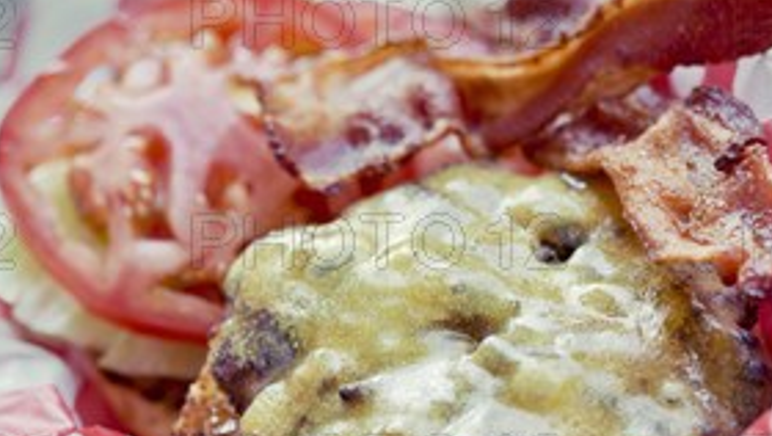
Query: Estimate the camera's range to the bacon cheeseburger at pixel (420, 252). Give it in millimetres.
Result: about 430 mm
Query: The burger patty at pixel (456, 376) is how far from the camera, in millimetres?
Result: about 410 mm
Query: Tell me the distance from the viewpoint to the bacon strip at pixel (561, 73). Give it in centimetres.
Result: about 46.1 cm
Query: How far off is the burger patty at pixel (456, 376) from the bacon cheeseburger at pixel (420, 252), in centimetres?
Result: about 3.1 cm
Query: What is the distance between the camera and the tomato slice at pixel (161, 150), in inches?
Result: about 19.1 in
